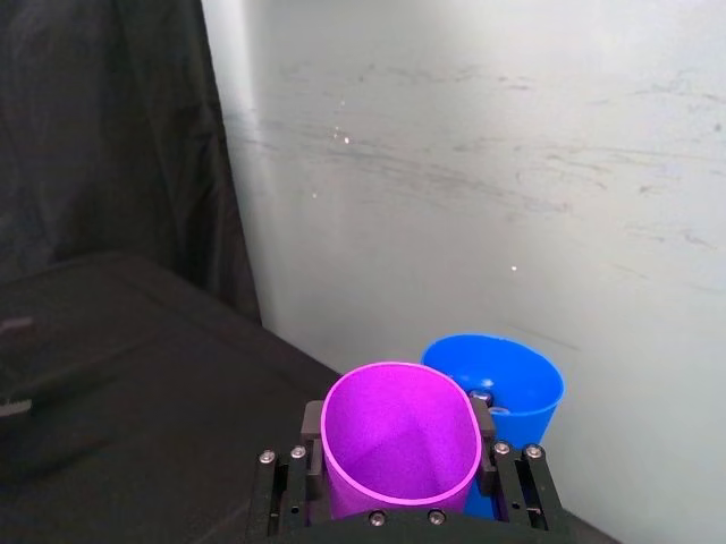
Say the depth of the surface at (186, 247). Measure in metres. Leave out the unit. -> 0.893
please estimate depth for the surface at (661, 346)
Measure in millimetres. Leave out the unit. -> 536
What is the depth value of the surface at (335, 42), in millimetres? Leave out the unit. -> 709
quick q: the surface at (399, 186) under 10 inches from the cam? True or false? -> false
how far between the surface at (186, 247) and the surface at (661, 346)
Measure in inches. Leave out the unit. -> 31.9
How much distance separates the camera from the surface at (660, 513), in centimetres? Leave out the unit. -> 60.9
